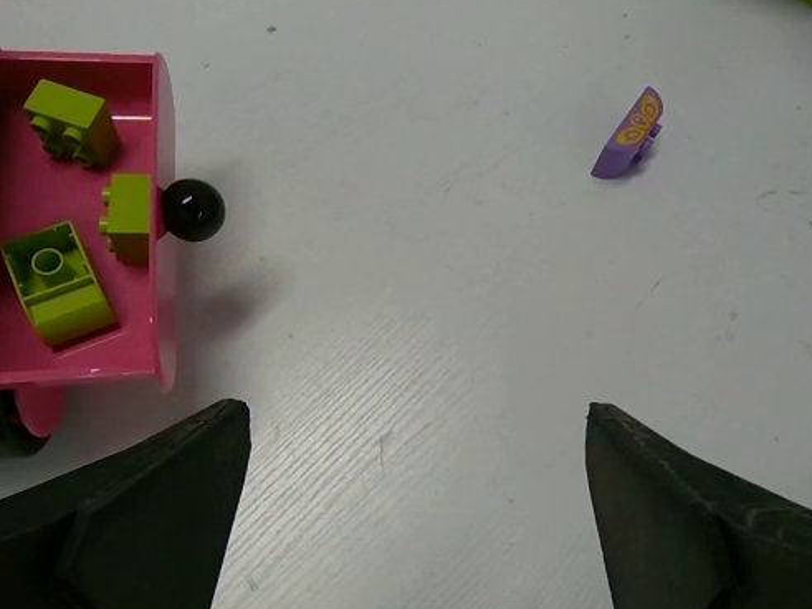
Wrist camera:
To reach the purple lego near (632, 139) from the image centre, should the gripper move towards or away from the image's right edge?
towards

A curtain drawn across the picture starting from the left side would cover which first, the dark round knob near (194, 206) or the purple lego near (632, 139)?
the dark round knob

